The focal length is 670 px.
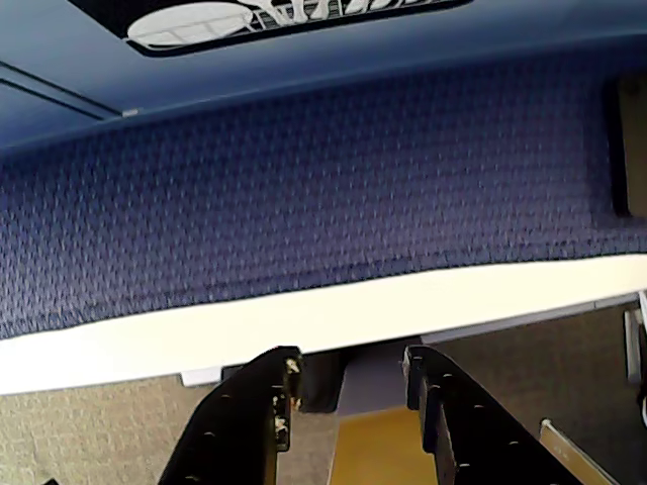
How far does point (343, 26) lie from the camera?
0.252m

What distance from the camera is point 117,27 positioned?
8.47 inches

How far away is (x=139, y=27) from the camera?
0.717 ft

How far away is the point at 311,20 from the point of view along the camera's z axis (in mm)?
239

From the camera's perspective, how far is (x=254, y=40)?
25.1 centimetres

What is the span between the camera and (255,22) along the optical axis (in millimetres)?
233

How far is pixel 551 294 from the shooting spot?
34.5 centimetres
